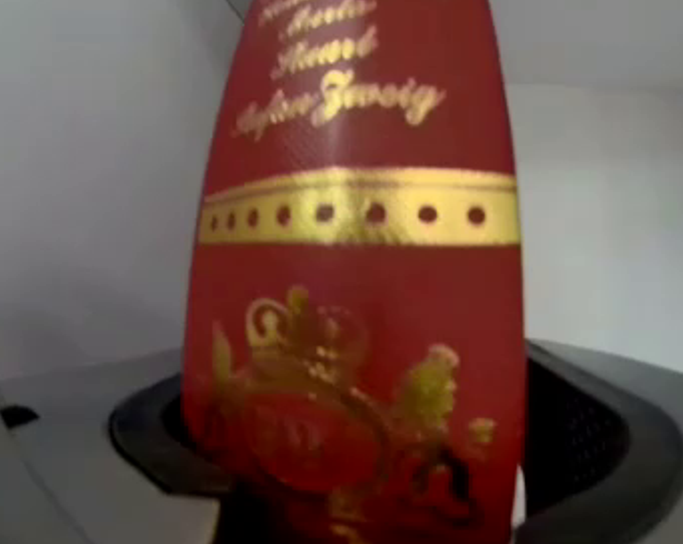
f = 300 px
Query: Pick the farther one: the spot at pixel (107,221) or the spot at pixel (583,109).
Result: spot at pixel (583,109)
Query: What's the depth to the spot at pixel (539,247) (m)? Round it. Leave out the unit.
Result: 0.16
Query: Guess how far the spot at pixel (553,57) is from the lens. Report lengths in m. Round it. Leave out the unit.
Result: 0.13
Query: What depth would a depth sensor at the camera report for the spot at pixel (635,349) (m)? Round it. Leave out the unit.
Result: 0.14
Query: Give me the direct distance from the spot at pixel (539,247) to the spot at pixel (553,57). Report lengths in m. Round it. Leave out the unit.
Result: 0.12
